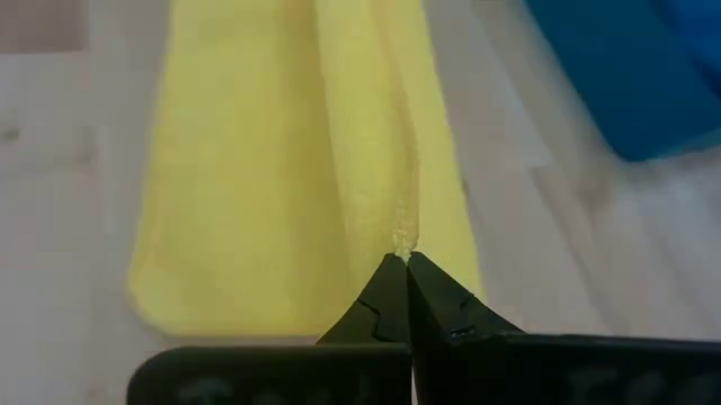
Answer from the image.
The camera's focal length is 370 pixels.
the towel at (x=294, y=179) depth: 194 mm
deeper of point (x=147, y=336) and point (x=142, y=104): point (x=142, y=104)
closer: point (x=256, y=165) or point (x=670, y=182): point (x=256, y=165)
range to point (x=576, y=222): 228 mm
